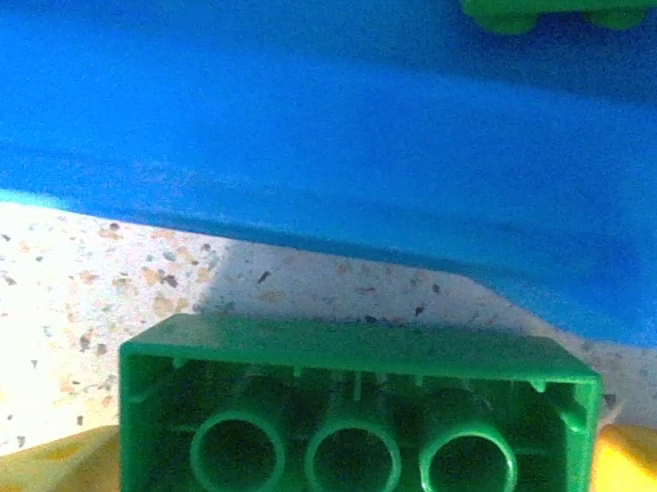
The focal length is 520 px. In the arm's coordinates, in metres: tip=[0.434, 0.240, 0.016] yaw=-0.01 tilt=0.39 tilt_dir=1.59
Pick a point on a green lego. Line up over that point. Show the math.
Green lego: pixel (357, 447)
Spot straight below the gripper: (366, 452)
Offset right in the picture ~ -0.001 m
Offset up in the picture ~ 0.006 m
Picture right, in the arm's axes = (cos(yaw), sin(yaw)) = (cos(-0.01), sin(-0.01)) = (1.000, -0.010)
Picture up, in the arm's axes = (-sin(yaw), cos(yaw)) = (0.010, 1.000)
Move = offset right * picture right + offset up * picture up = -0.001 * (1.000, -0.010) + 0.006 * (0.010, 1.000) = (-0.001, 0.006) m
Goal = tip + move = (0.434, 0.240) + (-0.001, 0.006) = (0.433, 0.246) m
Distance to move = sqrt((-0.001)**2 + 0.006**2) = 0.006 m
Already lined up (within 0.02 m)? 0.006 < 0.02, so yes
